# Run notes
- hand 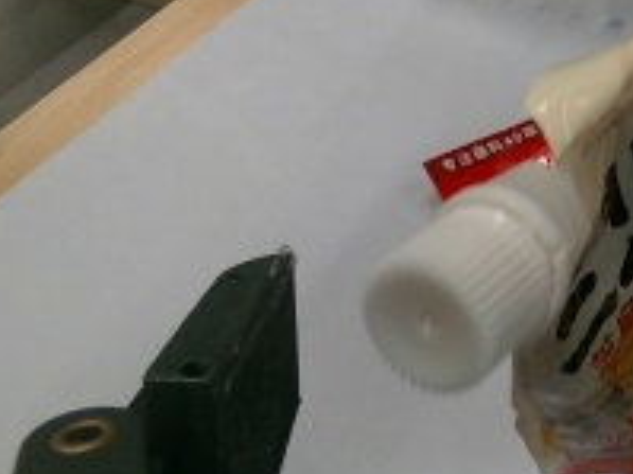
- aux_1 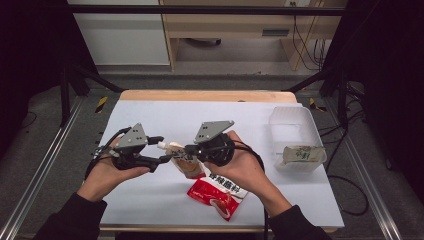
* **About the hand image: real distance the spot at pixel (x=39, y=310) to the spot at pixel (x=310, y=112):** 7.3 inches
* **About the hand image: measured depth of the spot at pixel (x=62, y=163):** 17.5 inches
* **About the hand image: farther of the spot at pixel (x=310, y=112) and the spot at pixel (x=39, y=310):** the spot at pixel (x=310, y=112)
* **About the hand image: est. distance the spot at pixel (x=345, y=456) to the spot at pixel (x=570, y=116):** 8.5 inches
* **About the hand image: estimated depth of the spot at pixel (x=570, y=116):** 3.6 inches
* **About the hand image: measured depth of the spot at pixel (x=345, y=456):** 11.0 inches
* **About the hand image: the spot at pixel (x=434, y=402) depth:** 11.2 inches
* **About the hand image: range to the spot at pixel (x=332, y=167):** 15.5 inches
